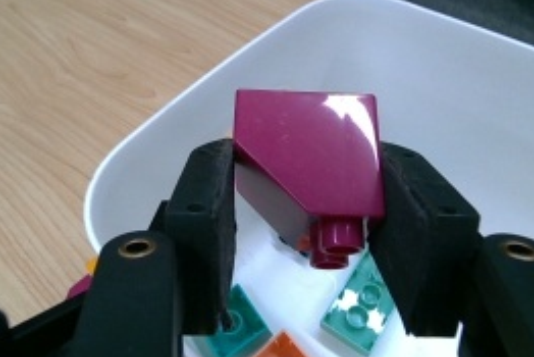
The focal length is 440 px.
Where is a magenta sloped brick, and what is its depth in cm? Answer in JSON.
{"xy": [308, 164], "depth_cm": 9.6}
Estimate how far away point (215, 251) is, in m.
0.075
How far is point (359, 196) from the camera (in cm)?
9.2
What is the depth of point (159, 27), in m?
0.469
